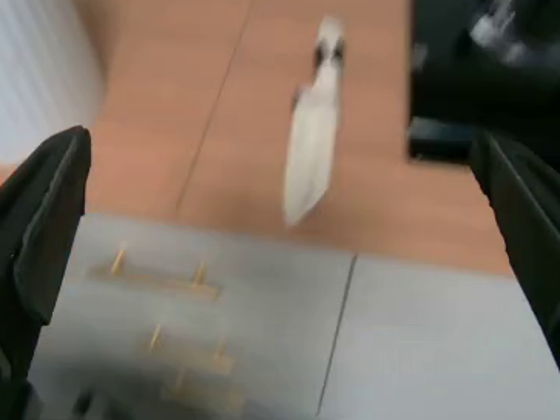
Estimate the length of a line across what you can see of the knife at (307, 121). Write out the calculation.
Real span ≈ 4.5 cm
Edge pixels: (291, 119), (336, 125)
Span in the image = √((336 - 291)² + (125 - 119)²) = 45 px
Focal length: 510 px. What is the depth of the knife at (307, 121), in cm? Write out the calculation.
Depth = focal length · real span / span in the image = 510 · 4.5 / 45 = 51.0 cm
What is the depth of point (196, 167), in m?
0.496
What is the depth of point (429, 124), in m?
0.522
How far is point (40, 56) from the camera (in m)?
0.421
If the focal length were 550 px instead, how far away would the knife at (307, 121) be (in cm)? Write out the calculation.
Depth = focal length · real span / span in the image = 550 · 4.5 / 45 = 55.0 cm
